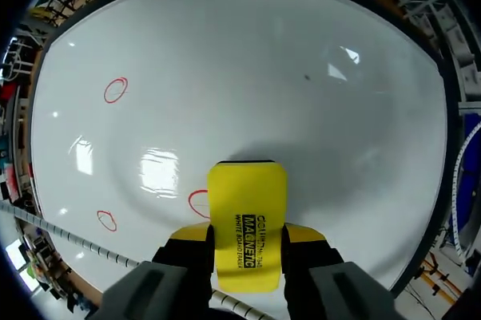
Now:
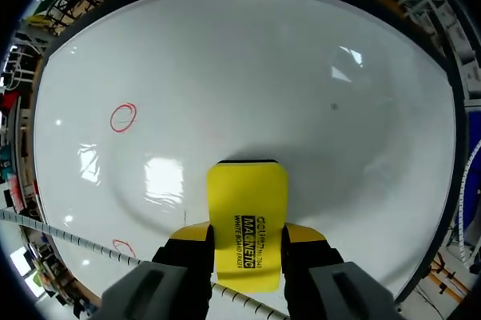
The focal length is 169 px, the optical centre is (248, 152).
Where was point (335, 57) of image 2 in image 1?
[331, 55]
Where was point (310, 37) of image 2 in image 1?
[308, 34]
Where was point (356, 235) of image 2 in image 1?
[349, 229]
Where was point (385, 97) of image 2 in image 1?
[380, 95]
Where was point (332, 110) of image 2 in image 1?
[326, 103]
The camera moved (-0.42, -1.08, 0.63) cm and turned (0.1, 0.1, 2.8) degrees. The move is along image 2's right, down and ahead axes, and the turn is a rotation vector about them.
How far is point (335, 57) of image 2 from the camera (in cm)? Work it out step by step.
Match in image 1: (331, 55)
Lens distortion: too large to triangulate
Depth by eye ≈ 11.8 cm
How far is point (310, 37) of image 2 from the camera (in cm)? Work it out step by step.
Match in image 1: (308, 34)
Lens distortion: too large to triangulate
Depth by eye ≈ 11.7 cm
